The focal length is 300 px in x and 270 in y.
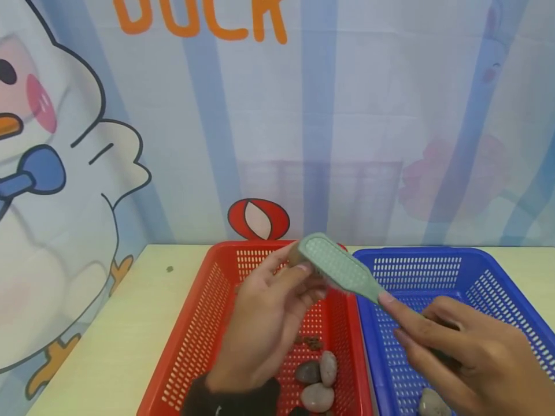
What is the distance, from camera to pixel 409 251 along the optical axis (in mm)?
539

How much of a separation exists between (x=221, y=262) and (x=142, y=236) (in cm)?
24.8

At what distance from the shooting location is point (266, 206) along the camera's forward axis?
666mm

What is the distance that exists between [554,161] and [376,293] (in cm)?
56.8

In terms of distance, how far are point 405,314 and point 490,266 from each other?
39.6 centimetres

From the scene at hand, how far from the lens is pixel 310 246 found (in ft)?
1.01

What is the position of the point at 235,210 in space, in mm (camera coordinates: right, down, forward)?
(-91, 6, 677)

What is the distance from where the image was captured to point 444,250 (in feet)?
1.76

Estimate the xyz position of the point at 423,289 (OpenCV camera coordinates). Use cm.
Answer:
(29.0, 17.9, 56.7)

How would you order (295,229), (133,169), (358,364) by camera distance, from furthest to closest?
(295,229), (133,169), (358,364)

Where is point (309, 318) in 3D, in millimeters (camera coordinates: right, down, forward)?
(60, 227, 550)

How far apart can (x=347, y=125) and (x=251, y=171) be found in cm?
21.2

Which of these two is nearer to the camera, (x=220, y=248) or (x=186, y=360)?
(x=186, y=360)

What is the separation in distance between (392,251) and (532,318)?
23.1 centimetres

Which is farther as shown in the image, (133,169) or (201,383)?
(133,169)

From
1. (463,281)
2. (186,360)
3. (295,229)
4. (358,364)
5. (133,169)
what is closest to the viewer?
(358,364)

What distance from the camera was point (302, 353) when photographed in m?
0.49

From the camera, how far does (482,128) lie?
0.52 m

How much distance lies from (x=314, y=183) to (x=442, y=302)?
40.7 centimetres

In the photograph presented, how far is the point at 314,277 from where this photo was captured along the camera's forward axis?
0.33 meters

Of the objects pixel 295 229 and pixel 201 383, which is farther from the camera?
pixel 295 229

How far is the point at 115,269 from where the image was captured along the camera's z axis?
645 mm

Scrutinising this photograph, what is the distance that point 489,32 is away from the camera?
0.43 metres
